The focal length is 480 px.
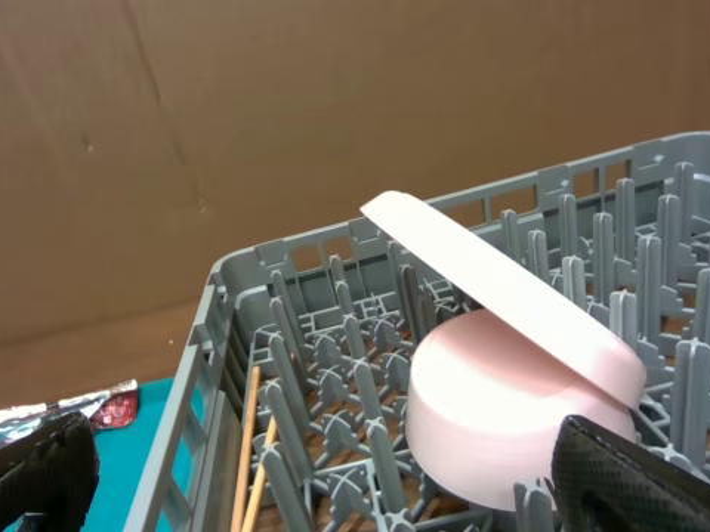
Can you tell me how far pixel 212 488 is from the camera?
268 mm

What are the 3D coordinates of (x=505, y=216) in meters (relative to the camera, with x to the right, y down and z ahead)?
(0.142, -0.047, 0.466)

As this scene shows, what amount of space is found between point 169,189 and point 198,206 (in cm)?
4.0

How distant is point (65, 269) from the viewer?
60.2 centimetres

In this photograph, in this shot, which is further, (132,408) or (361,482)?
(132,408)

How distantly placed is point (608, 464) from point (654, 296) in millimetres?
340

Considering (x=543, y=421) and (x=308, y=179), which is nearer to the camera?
(x=543, y=421)

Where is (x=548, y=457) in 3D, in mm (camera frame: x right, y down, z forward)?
(84, 83, 214)

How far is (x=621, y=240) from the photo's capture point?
466mm

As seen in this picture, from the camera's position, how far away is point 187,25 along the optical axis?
1.644ft

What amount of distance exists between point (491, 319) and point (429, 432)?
73 mm

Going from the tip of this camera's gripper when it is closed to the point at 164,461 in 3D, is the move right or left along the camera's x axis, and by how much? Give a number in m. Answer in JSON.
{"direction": "left", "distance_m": 0.086}

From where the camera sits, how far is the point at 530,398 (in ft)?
0.731

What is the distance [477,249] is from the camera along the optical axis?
220 millimetres

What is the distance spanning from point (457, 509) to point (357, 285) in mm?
248

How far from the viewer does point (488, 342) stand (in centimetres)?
25.7

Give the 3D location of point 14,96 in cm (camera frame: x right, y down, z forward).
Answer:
(-38.4, -19.1, 51.0)

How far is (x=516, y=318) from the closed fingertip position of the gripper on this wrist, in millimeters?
131

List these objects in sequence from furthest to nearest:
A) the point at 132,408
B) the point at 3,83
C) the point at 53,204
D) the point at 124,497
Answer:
the point at 53,204, the point at 3,83, the point at 132,408, the point at 124,497

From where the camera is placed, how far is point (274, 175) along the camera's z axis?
579 millimetres

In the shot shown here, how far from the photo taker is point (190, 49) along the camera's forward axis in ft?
1.677

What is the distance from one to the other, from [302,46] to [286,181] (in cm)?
15.3

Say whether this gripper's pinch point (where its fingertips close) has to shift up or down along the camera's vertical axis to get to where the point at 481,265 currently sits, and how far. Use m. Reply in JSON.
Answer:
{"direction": "up", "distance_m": 0.035}

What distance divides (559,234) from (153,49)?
0.470 meters

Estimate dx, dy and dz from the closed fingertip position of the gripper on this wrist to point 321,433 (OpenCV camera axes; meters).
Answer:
(-0.018, 0.086, 0.249)

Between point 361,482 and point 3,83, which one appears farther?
point 3,83

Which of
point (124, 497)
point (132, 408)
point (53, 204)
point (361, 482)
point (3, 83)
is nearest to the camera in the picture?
point (361, 482)
